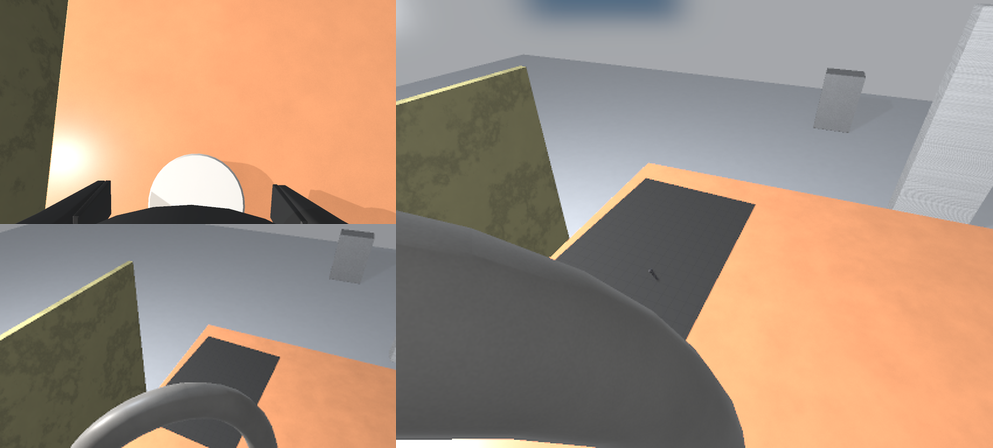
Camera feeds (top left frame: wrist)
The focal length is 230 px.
(1) How far must I push the gripper forward so the fingertips line up with the cylinder (mm)?
Solution: 8 mm.
(2) Tell me the sideways offset of the cylinder relative to the end effector. In mm, please.
Solution: Right: 3 mm.
